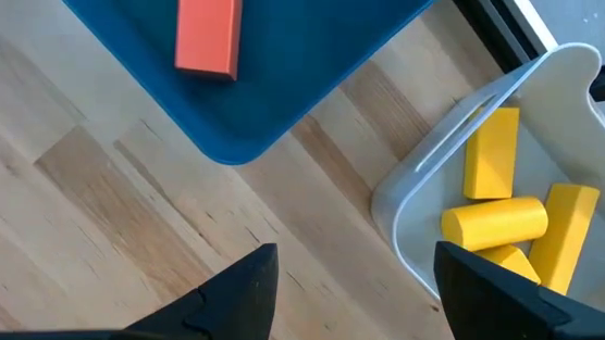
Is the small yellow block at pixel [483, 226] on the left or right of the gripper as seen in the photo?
Right, that's it.
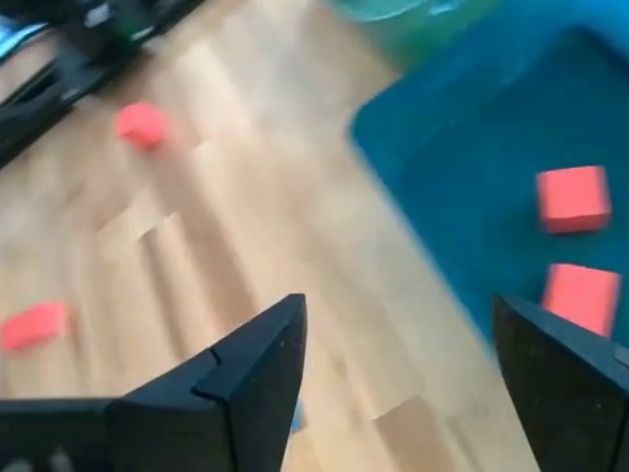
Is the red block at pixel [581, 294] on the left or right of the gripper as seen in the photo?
Right, that's it.
